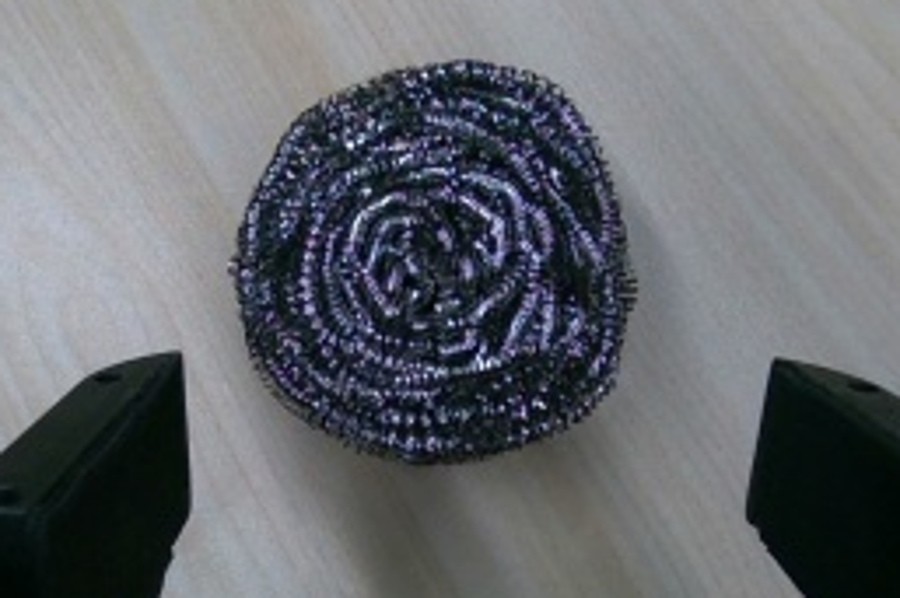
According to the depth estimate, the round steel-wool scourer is 10.2 cm from the camera.
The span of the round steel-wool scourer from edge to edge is 5.5 cm.
